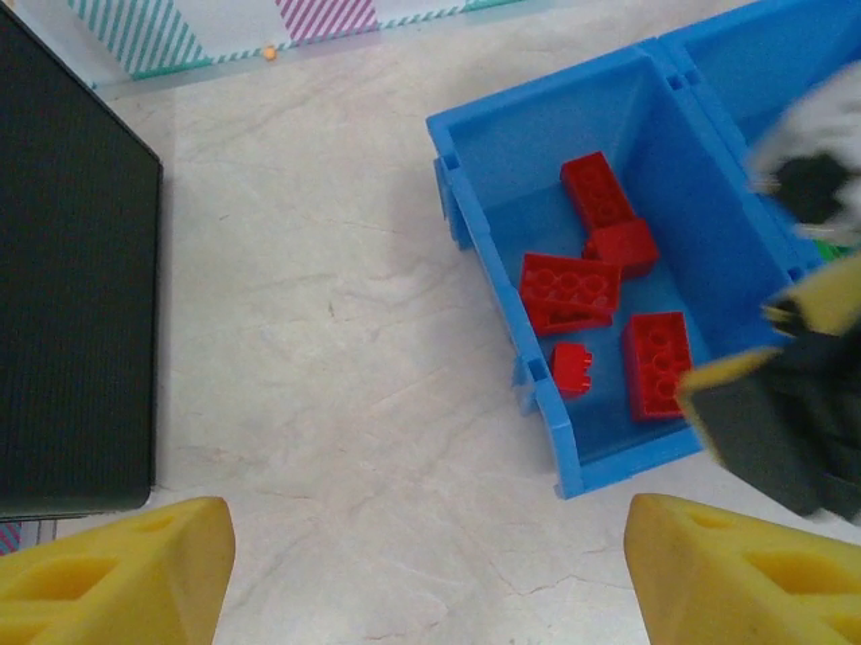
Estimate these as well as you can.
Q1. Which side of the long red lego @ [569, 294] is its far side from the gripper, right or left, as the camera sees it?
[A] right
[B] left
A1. A

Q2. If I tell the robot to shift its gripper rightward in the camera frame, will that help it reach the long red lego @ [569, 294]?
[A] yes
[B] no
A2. A

